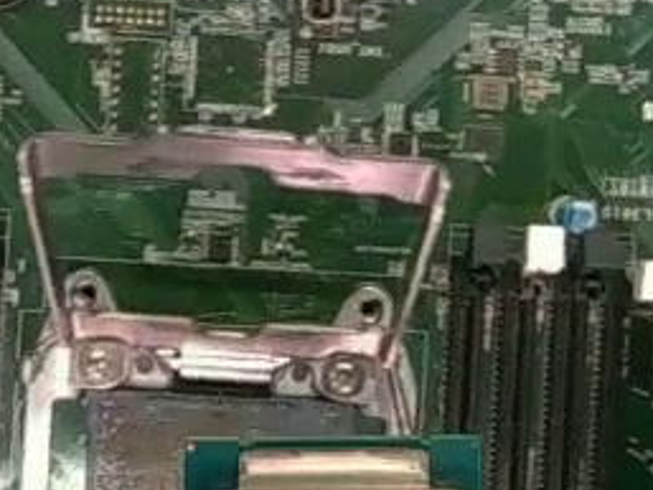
> What distance separates pixel x=293, y=257 from the camera? Use mm.
201 millimeters
> Pixel x=293, y=257 and pixel x=329, y=318: distance? Use mm.
14 millimeters
> What's the depth of pixel x=499, y=102 in this frame? Use mm.
201 millimeters
> Any idea how far pixel x=323, y=252 is from pixel x=499, y=102? Use mm.
46 millimeters
> Judging from the image, how far is pixel x=232, y=430 from pixel x=415, y=450? Use mm.
48 millimeters
> What's the range from the camera to pixel x=232, y=430? Use mm.
197 millimeters
